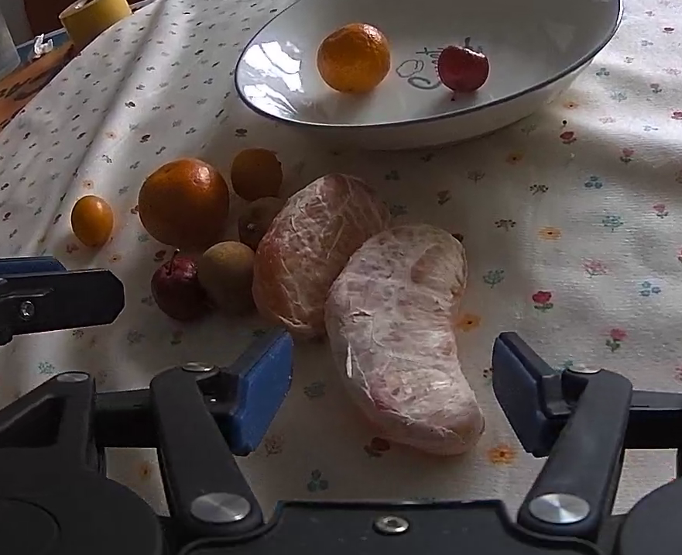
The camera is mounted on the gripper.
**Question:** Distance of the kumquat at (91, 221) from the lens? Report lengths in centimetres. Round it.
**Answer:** Around 28 centimetres

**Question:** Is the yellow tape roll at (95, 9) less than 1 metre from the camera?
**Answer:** Yes

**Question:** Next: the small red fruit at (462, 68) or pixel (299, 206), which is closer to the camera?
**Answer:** Pixel (299, 206)

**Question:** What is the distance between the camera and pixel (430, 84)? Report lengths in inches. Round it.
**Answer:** Around 11 inches

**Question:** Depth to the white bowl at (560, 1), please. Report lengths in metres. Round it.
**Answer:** Around 0.28 metres

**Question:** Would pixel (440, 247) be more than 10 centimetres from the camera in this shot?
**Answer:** Yes

